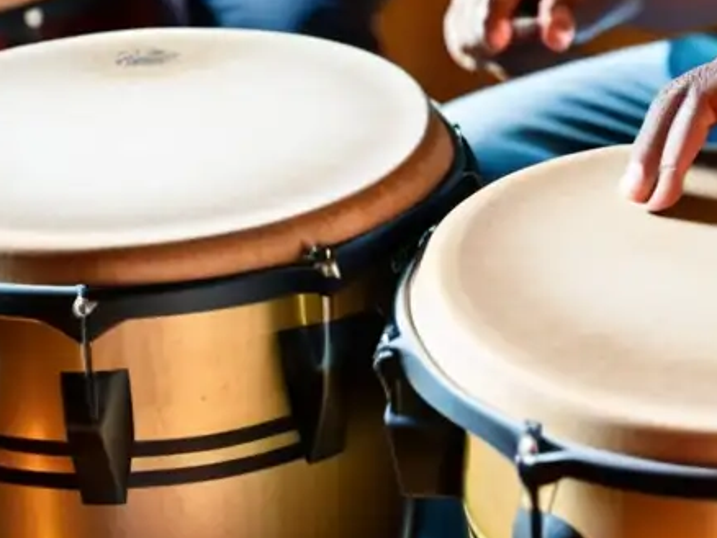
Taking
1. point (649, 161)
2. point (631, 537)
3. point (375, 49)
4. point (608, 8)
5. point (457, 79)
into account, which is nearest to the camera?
point (631, 537)

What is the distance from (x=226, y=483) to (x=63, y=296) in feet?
0.55

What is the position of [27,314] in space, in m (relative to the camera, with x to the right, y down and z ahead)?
(-0.19, 0.03, 1.11)

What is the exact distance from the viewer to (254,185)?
3.87 feet

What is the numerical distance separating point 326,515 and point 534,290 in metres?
0.25

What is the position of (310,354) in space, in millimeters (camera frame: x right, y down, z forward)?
(-28, 51, 1158)

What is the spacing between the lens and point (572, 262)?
3.57 feet

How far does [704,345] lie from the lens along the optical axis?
99 cm

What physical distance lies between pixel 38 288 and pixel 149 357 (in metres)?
0.08

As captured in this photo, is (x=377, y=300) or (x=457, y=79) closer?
(x=377, y=300)

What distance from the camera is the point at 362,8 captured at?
1895mm

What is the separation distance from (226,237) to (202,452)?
0.14 metres

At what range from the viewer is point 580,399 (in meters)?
0.95

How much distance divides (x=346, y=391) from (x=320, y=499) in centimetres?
8

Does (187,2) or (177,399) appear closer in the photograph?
(177,399)

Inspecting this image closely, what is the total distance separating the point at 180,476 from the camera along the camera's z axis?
1174 millimetres

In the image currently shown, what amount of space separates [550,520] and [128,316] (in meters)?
0.28

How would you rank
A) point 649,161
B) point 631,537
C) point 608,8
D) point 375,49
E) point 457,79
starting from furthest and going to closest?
point 457,79 > point 375,49 > point 608,8 > point 649,161 > point 631,537

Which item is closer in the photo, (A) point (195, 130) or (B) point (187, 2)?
(A) point (195, 130)

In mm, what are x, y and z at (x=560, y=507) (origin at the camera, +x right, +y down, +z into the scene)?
(104, 122, 986)

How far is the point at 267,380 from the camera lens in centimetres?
116

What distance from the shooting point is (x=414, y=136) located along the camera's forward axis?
1237 mm

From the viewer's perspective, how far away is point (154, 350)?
3.71 ft
